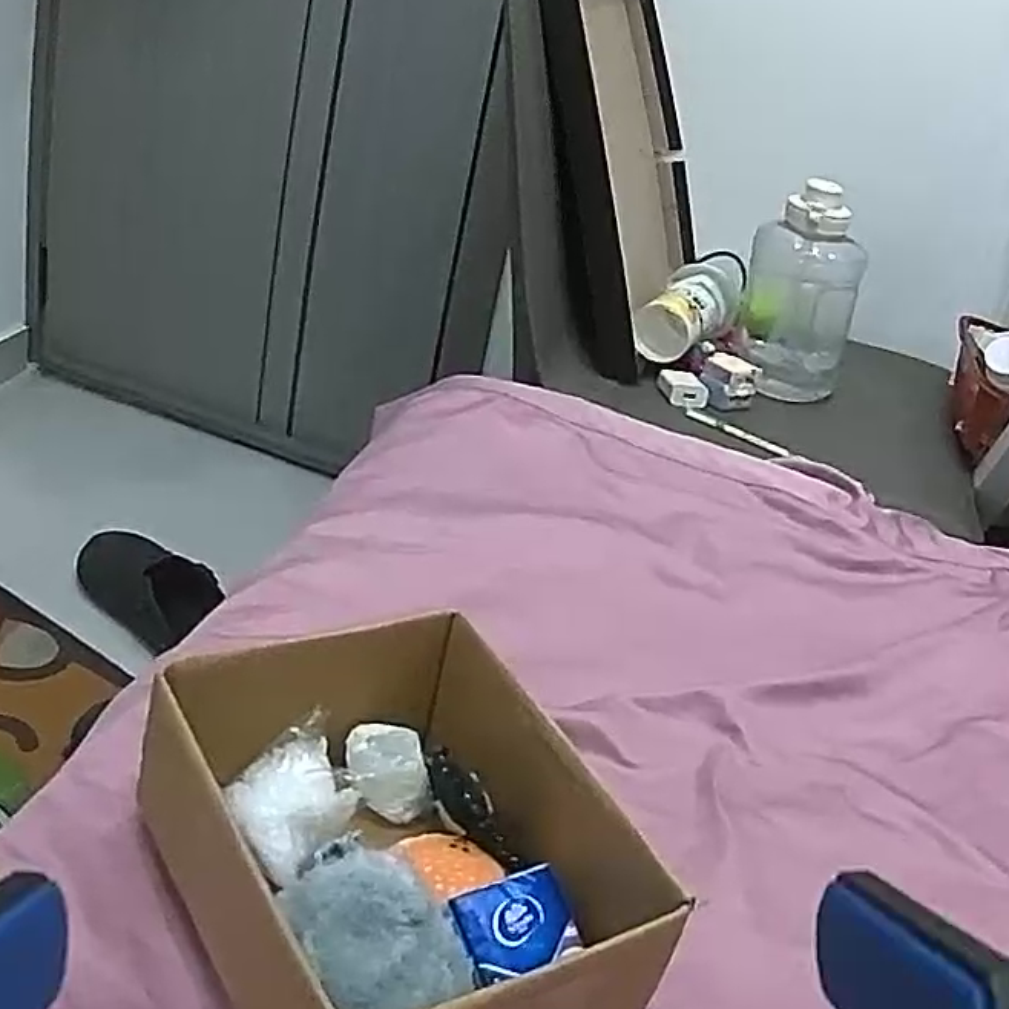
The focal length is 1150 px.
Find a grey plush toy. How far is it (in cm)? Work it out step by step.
Pixel: (381, 940)
Opposite edges: (312, 965), (435, 899)
Size in the image = √((435 − 312)² + (965 − 899)²) = 140 px
Real size ≈ 5.3 cm
Distance from the camera = focal length × real size ÷ size in the image = 1150 × 5.3 ÷ 140 = 43.5 cm
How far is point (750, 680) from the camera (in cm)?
69.9
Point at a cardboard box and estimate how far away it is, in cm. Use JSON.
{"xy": [431, 677], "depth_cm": 58.5}
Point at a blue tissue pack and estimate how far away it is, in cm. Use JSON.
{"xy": [517, 926], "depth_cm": 48.4}
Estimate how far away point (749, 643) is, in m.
0.731
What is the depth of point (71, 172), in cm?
164.9
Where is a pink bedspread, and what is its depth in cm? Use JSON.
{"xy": [807, 684], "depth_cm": 69.4}
